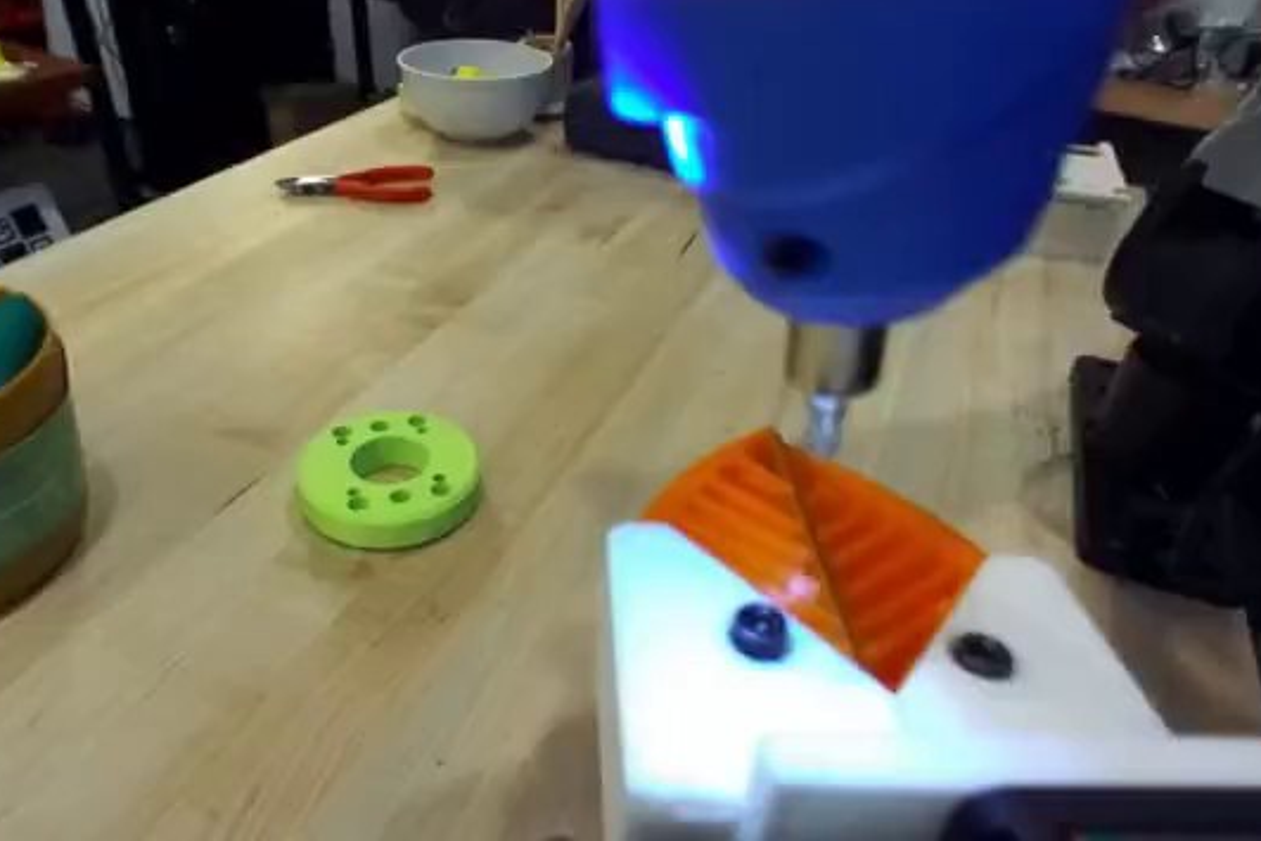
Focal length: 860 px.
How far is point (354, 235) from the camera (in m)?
0.679
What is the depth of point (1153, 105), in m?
1.409
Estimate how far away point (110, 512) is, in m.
0.415
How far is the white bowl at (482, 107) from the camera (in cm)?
83.0
